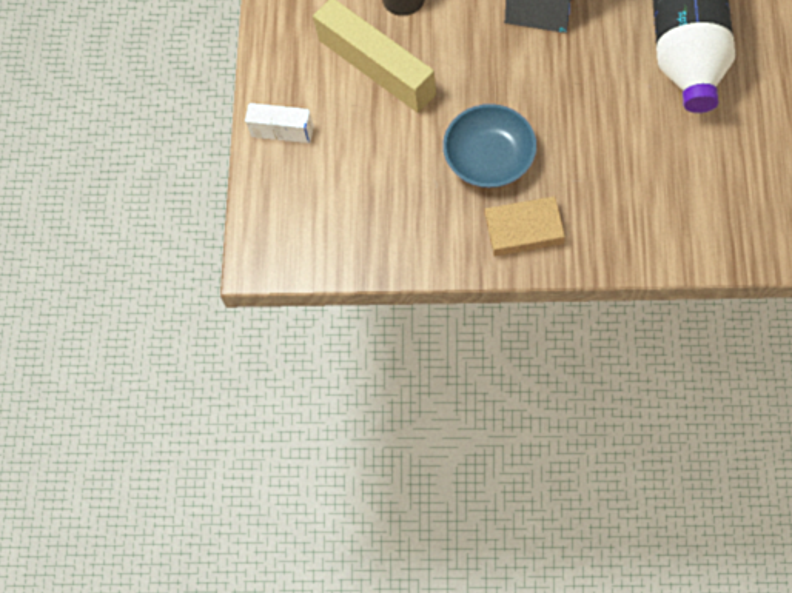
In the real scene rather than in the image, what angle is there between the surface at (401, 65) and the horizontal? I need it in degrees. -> 1 deg.
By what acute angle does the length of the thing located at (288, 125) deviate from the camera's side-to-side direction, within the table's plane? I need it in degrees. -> 9 deg.
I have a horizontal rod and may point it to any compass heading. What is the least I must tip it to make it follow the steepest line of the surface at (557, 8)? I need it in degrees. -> 76 deg.
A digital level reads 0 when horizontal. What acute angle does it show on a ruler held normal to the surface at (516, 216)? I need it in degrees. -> 90 deg.
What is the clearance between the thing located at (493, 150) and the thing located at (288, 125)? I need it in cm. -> 12.0cm.
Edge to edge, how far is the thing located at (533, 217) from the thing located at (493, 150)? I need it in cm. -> 1.7cm.
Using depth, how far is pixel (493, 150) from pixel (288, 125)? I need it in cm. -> 18.0cm.
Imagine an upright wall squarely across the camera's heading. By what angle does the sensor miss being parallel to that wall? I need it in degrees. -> 68 deg.
